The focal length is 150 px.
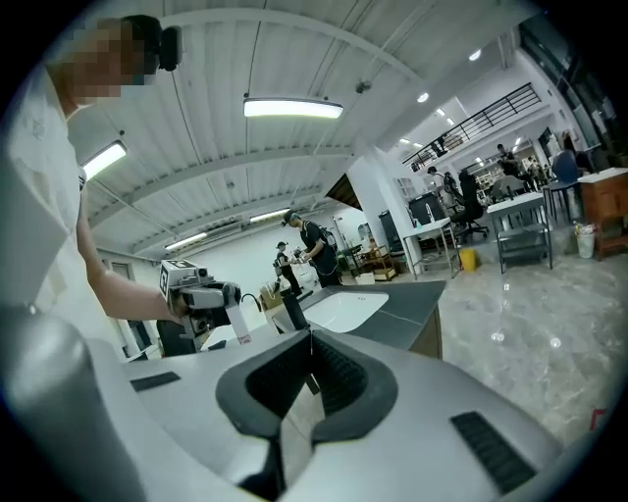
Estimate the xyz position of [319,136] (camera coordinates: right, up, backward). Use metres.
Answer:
(0.094, 2.075, -2.151)

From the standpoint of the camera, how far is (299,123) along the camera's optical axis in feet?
5.622

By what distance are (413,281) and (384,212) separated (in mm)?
1599

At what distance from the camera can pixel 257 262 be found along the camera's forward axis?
4251 mm

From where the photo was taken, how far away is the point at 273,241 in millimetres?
4464

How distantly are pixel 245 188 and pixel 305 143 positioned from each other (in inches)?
60.23

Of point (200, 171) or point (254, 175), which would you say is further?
point (254, 175)

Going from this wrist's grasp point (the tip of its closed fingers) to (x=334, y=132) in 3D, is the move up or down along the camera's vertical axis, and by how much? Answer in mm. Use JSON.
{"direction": "up", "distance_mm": 2226}

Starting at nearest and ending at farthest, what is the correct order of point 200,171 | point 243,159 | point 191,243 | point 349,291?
point 349,291
point 200,171
point 243,159
point 191,243

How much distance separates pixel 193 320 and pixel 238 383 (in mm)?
264

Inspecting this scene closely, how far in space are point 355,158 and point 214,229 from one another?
405.6 cm

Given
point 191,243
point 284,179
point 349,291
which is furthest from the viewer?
point 191,243

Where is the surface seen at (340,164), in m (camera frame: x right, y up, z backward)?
(0.609, 2.173, -3.120)

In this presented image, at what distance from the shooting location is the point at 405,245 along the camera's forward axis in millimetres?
2256

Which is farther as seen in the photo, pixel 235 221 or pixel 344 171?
pixel 235 221

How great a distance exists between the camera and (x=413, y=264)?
7.634ft

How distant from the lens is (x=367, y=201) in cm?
317.8

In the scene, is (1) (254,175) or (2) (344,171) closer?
(1) (254,175)

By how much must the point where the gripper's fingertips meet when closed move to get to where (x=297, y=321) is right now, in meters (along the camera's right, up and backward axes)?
(-0.056, -0.199, -0.447)

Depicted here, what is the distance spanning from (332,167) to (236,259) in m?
3.611

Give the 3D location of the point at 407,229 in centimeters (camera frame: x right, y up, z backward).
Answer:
(162.9, 47.0, -231.3)

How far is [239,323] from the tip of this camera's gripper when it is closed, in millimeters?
151

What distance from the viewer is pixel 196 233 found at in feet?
11.045

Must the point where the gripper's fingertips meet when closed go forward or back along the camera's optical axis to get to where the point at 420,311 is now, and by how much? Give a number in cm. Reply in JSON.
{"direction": "forward", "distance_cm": 26.0}

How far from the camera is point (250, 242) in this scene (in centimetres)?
425.3

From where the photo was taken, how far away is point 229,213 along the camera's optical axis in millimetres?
3243

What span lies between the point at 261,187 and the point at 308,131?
63.09 inches
